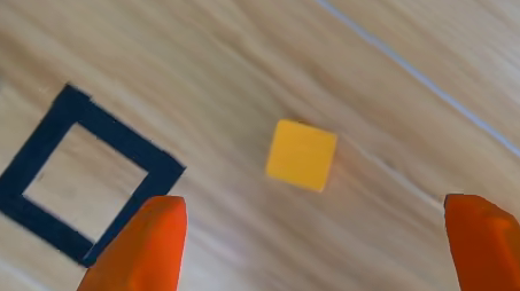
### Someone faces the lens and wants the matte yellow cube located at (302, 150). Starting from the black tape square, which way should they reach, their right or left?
left

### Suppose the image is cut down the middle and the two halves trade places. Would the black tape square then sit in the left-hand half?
no

